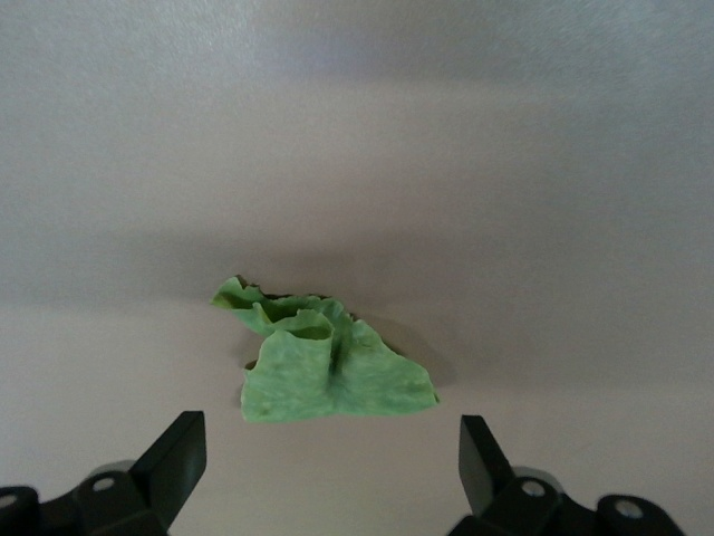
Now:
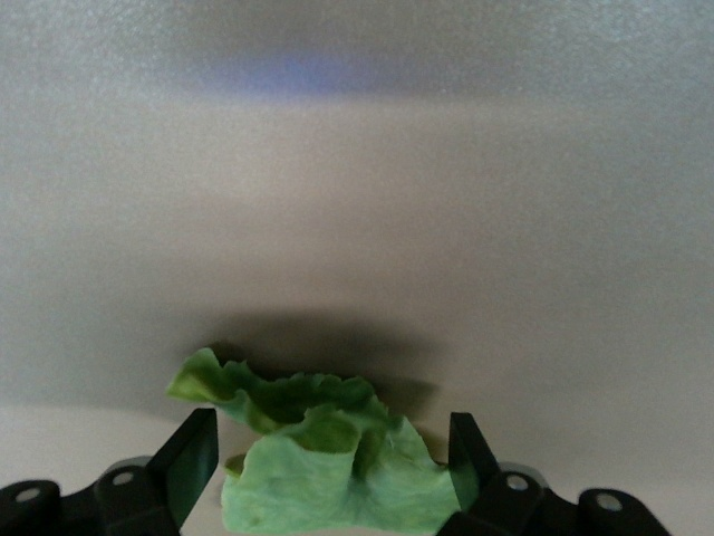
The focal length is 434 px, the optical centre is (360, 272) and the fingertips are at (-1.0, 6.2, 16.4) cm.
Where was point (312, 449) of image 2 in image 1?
[302, 337]
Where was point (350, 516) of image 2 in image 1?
[331, 401]
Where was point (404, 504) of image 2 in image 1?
[368, 389]
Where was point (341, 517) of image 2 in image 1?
[325, 401]
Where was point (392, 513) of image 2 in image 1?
[359, 397]
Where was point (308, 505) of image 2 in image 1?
[301, 385]
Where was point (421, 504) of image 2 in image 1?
[379, 389]
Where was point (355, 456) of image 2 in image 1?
[332, 348]
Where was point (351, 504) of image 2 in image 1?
[331, 392]
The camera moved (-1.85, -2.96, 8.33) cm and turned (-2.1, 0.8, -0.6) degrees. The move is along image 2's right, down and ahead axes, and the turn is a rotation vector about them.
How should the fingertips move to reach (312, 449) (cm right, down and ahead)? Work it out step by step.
Same point in image 1: (302, 337)
Lens distortion: small
Corrected for the turn = (302, 337) rotated by (2.1, -0.8, 0.6) degrees = (296, 320)
Disparity in y = 320 - 449 = -129 px
Pixels from centre = 320 - 272 = 48 px
Depth = (focal length * move down - pixels from centre * move ahead) / disparity = (434 * (-2.96) - 48 * 8.33) / (-129) = (-1284.64 - 399.84) / (-129) = -1684.48 / (-129) = 13.1 cm
Right of the camera = (x - centre x) * depth / focal length = (312 - 360) * 13.1 / 434 = -1.4 cm
Down from the camera = (y - centre y) * depth / focal length = (449 - 272) * 13.1 / 434 = 5.3 cm
Offset = (right, down, depth) - fingertips = (-1.4, 5.3, 13.1) - (-1.0, 6.2, 16.4) = (-0.4, -0.9, -3.3) cm
Between the fingers? maybe
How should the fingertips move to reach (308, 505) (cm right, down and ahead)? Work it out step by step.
Same point in image 1: (301, 385)
Lens distortion: small
Corrected for the turn = (301, 385) rotated by (2.1, -0.8, 0.6) degrees = (294, 368)
Disparity in y = 368 - 505 = -137 px
Pixels from centre = 368 - 272 = 96 px
Depth = (focal length * move down - pixels from centre * move ahead) / disparity = (434 * (-2.96) - 96 * 8.33) / (-137) = (-1284.64 - 799.68) / (-137) = -2084.32 / (-137) = 15.2 cm
Right of the camera = (x - centre x) * depth / focal length = (308 - 360) * 15.2 / 434 = -1.8 cm
Down from the camera = (y - centre y) * depth / focal length = (505 - 272) * 15.2 / 434 = 8.2 cm
Offset = (right, down, depth) - fingertips = (-1.8, 8.2, 15.2) - (-1.0, 6.2, 16.4) = (-0.8, 2.0, -1.2) cm
Between the fingers? no
